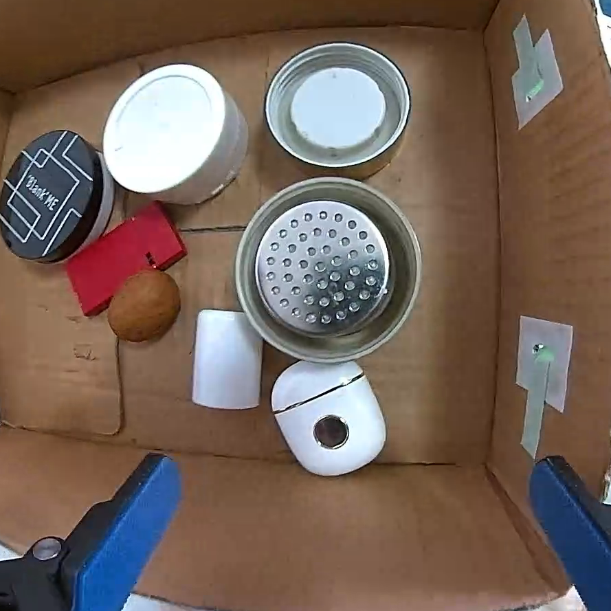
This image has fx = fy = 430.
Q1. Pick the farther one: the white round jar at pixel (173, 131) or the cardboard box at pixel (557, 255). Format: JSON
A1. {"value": "white round jar"}

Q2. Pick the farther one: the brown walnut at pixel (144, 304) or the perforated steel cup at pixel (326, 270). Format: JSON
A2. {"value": "brown walnut"}

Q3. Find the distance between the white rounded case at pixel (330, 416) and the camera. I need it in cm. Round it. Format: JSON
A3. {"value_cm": 18}

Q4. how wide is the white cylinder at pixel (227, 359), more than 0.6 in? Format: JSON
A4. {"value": true}

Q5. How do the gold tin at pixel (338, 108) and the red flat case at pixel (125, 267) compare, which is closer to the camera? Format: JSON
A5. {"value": "gold tin"}

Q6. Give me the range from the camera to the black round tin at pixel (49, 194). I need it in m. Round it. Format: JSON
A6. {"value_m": 0.17}

